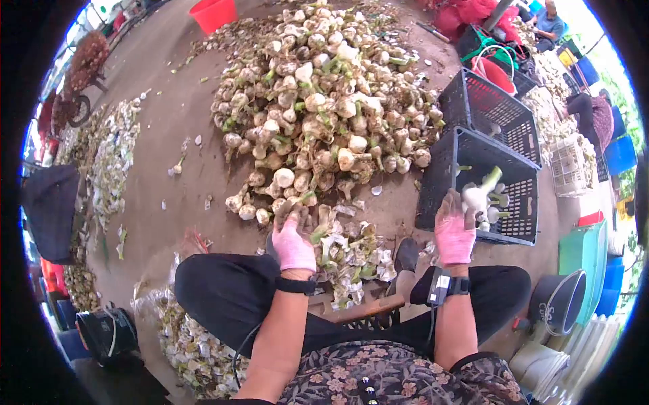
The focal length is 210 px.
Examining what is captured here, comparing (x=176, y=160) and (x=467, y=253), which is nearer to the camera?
(x=467, y=253)

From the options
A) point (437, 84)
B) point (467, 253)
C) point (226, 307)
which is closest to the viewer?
point (226, 307)

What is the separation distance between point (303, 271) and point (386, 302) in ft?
0.89

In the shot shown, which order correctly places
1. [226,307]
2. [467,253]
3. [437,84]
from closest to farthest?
1. [226,307]
2. [467,253]
3. [437,84]

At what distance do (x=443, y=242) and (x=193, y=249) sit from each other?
79.8 centimetres

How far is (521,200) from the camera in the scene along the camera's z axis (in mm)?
572

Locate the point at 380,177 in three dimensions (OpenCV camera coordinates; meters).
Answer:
(0.148, -0.075, 0.684)

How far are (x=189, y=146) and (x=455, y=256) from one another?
994 millimetres

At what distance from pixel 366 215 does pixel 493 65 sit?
3.068 feet

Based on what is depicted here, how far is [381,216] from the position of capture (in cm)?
68.3

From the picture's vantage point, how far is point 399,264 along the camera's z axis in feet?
2.02

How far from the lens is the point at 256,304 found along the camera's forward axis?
302 mm

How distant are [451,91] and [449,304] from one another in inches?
29.73

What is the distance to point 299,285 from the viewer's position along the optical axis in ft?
1.02

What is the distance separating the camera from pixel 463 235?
34.7 centimetres

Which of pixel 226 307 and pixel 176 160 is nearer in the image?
pixel 226 307

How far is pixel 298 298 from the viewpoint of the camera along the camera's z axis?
30.5cm

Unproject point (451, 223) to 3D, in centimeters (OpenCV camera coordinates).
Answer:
(24.9, 5.2, 39.8)

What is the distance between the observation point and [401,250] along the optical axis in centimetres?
63.4

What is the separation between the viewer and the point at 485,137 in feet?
1.65

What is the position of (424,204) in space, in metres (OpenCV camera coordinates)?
(0.303, 0.017, 0.673)

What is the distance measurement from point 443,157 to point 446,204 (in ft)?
0.84
